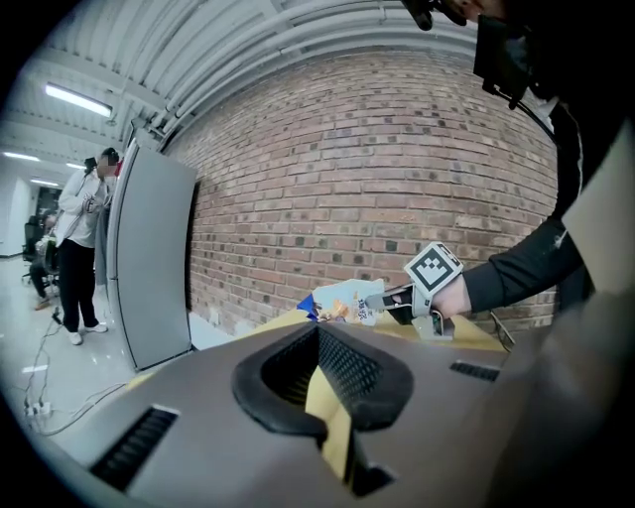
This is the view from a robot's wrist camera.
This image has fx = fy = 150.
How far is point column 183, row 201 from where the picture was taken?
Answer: about 86.4 cm
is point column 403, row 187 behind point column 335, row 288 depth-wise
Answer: yep
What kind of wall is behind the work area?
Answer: It is a brick wall in reddish-brown tones.
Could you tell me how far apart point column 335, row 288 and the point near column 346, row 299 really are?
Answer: about 3.4 cm
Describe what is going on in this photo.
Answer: A fisheye view shows a person in dark sleeves on the right, with a hand at a device that carries a black and white square marker, next to a colorful printed item. Dark gripper jaws fill the lower middle of the view. On the left, another person stands beside a tall grey cabinet-like object, with more of the room behind.
